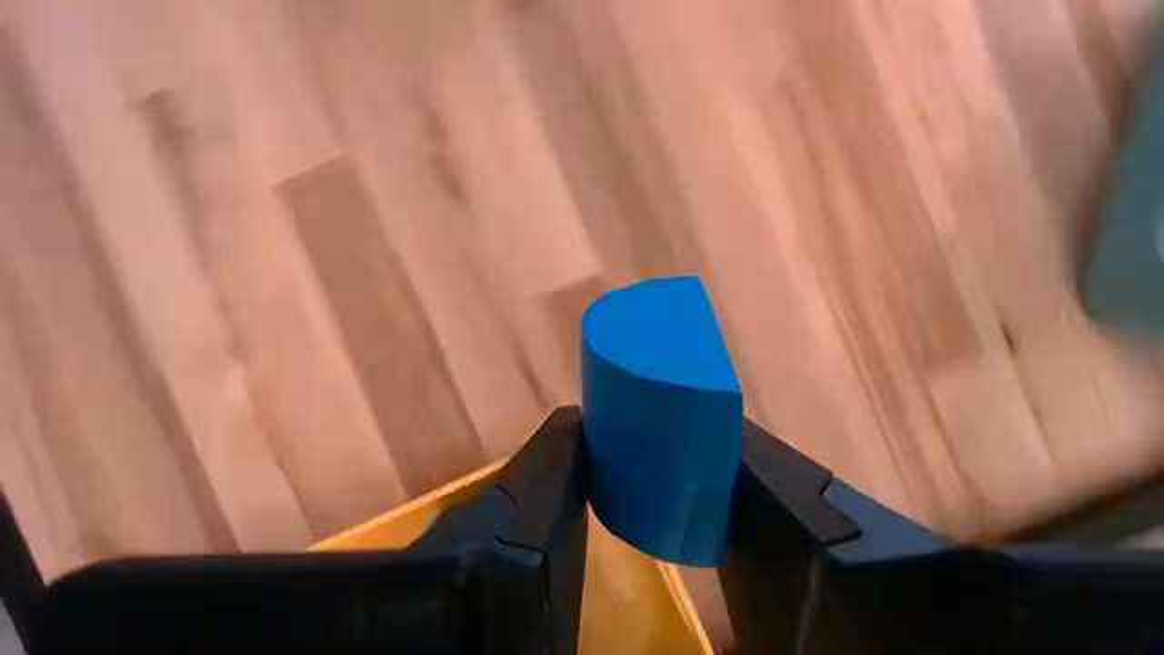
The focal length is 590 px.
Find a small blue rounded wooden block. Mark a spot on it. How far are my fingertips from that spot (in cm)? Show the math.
Where the fingertips would meet: pixel (650, 429), depth ≈ 10.9 cm
Small blue rounded wooden block: pixel (661, 384), depth ≈ 7.9 cm
Forward = object depth - fingertip depth = 7.9 - 10.9 = -3.0 cm
Right of the fingertips ≈ -0.2 cm
Down from the fingertips ≈ -1.1 cm
Total distance = sqrt(forward^2 + right^2 + down^2) = sqrt((-3.0)^2 + (-0.2)^2 + (-1.1)^2) = 3.2 cm
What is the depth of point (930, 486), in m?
0.302
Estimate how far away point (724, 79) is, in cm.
29.4
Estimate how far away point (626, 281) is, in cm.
29.6
